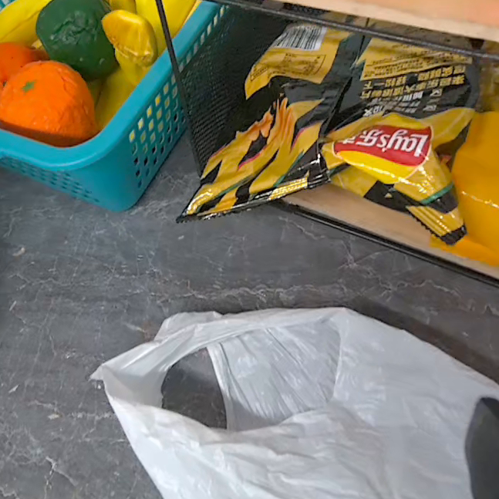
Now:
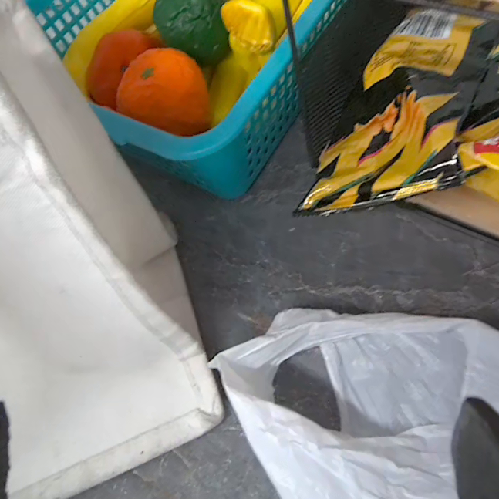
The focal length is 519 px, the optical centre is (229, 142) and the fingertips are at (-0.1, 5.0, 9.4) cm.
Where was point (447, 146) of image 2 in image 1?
[313, 147]
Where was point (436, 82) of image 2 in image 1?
[306, 90]
